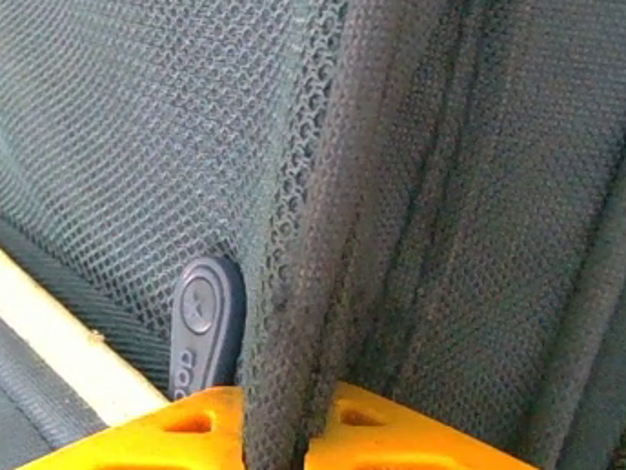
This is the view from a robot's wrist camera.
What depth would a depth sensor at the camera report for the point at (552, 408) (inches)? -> 4.2
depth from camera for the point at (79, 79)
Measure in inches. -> 4.6
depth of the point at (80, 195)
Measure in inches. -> 4.7
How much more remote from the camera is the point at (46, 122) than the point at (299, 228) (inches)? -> 2.0
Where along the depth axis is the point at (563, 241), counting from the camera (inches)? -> 4.0
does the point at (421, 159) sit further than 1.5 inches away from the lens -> yes
